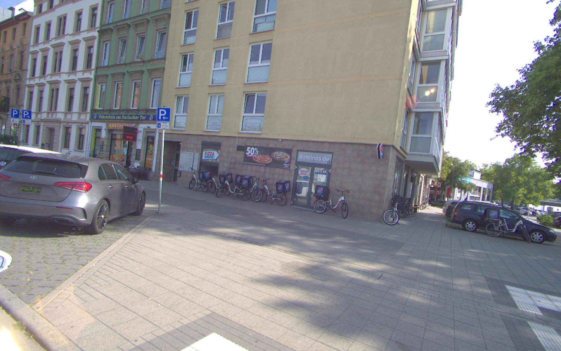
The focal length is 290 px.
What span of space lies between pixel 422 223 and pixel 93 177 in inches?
557

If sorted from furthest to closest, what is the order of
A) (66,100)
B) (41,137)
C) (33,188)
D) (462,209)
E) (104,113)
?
1. (41,137)
2. (66,100)
3. (104,113)
4. (462,209)
5. (33,188)

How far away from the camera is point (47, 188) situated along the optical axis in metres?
4.90

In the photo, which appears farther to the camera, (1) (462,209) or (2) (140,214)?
(1) (462,209)

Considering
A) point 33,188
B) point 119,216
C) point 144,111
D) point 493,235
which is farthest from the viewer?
point 144,111

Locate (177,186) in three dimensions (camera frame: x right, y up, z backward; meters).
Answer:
(-6.66, -0.18, -18.35)

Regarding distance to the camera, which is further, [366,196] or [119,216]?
[366,196]

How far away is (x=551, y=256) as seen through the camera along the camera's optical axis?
902 centimetres

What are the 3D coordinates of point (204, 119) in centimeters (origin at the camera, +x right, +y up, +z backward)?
(-474, 381, -1778)

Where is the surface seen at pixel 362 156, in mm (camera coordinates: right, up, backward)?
(3606, 1176, -12916)

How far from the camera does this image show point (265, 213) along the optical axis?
11581 mm

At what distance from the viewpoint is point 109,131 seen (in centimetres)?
2330

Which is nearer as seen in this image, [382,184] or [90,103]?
[382,184]

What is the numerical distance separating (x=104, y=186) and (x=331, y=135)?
1008 cm

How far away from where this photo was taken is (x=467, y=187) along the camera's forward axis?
5904 centimetres

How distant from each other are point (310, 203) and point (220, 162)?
619 centimetres

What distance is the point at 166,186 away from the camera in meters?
17.3

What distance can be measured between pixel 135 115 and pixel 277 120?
12394mm

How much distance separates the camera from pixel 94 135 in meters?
24.5

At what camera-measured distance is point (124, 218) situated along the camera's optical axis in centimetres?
759

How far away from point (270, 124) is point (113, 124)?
47.8 ft

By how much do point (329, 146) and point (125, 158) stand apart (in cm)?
1688

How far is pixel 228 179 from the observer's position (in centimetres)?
1508
